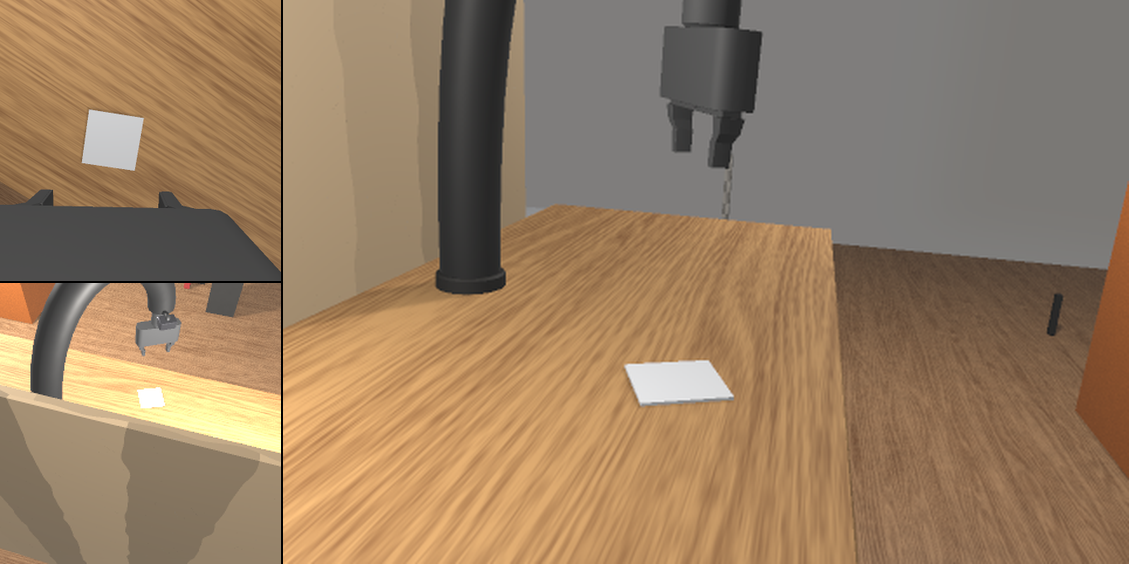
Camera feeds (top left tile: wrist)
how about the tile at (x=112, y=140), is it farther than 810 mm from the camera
Nope.
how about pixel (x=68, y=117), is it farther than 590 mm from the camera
Nope.
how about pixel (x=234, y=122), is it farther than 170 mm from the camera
Yep.
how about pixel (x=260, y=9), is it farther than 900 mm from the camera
Nope.
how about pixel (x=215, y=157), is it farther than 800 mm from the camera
Nope.
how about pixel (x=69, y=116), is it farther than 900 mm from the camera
Nope.
